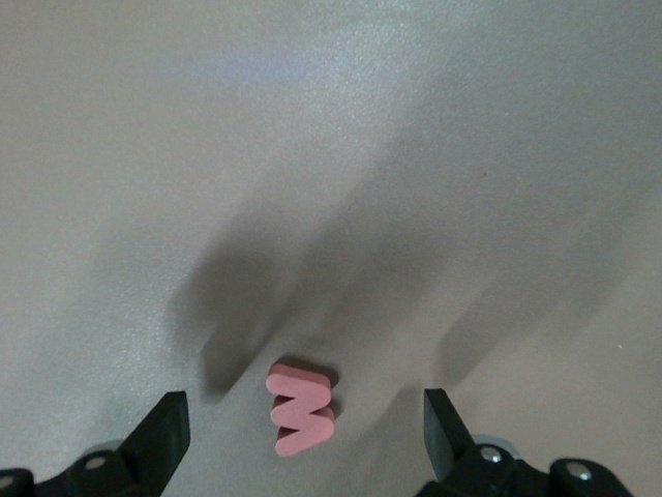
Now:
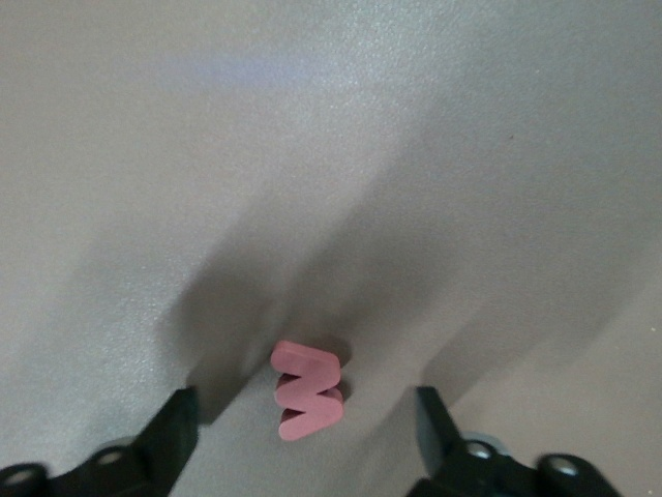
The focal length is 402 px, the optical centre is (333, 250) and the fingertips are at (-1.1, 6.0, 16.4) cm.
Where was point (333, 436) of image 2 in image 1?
[326, 450]
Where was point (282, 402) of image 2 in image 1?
[278, 421]
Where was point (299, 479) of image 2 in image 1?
[296, 490]
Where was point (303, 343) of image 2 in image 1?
[295, 364]
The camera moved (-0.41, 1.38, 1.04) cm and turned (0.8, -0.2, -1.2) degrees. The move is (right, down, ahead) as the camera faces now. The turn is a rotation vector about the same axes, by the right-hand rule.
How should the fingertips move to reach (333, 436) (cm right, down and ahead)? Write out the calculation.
Same point in image 1: (326, 450)
Lens distortion: small
Corrected for the turn = (326, 450) rotated by (-0.8, 0.2, 1.2) degrees = (323, 457)
Shift in y = 457 - 436 = 21 px
Pixels from centre = 457 - 250 = 207 px
Depth = (focal length * move down - pixels from centre * move ahead) / shift = (402 * 1.38 - 207 * 1.04) / 21 = (554.76 - 215.28) / 21 = 339.48 / 21 = 16.2 cm
Right of the camera = (x - centre x) * depth / focal length = (333 - 333) * 16.2 / 402 = 0.0 cm
Down from the camera = (y - centre y) * depth / focal length = (436 - 250) * 16.2 / 402 = 7.5 cm
Offset = (right, down, depth) - fingertips = (0.0, 7.5, 16.2) - (-1.1, 6.0, 16.4) = (1.1, 1.5, -0.2) cm
Between the fingers? maybe
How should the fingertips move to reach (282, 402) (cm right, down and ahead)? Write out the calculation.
Same point in image 1: (278, 421)
Lens distortion: small
Corrected for the turn = (278, 421) rotated by (-0.8, 0.2, 1.2) degrees = (275, 426)
Shift in y = 426 - 402 = 24 px
Pixels from centre = 426 - 250 = 176 px
Depth = (focal length * move down - pixels from centre * move ahead) / shift = (402 * 1.38 - 176 * 1.04) / 24 = (554.76 - 183.04) / 24 = 371.72 / 24 = 15.5 cm
Right of the camera = (x - centre x) * depth / focal length = (282 - 333) * 15.5 / 402 = -2.0 cm
Down from the camera = (y - centre y) * depth / focal length = (402 - 250) * 15.5 / 402 = 5.9 cm
Offset = (right, down, depth) - fingertips = (-2.0, 5.9, 15.5) - (-1.1, 6.0, 16.4) = (-0.9, -0.1, -0.9) cm
Between the fingers? yes
